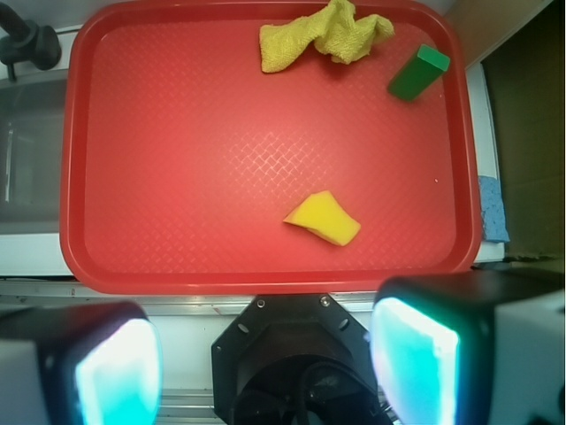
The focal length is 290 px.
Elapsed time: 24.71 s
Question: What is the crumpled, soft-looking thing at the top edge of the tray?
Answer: A cloth

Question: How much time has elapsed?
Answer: 24.71 s

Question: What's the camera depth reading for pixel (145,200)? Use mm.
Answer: 287 millimeters

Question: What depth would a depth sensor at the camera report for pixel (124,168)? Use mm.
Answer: 288 millimeters

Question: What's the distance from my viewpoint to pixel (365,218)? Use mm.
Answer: 291 millimeters

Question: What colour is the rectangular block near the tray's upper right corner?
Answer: Green

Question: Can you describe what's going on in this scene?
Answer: A red tray sits over what looks like a sink area, holding a crumpled yellow cloth, a green block and a small yellow chunk. Two gripper fingers with glowing bluish-green light reach in from the bottom of the view, with dark mechanical parts between them.

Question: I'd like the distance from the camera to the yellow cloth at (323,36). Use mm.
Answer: 269 millimeters

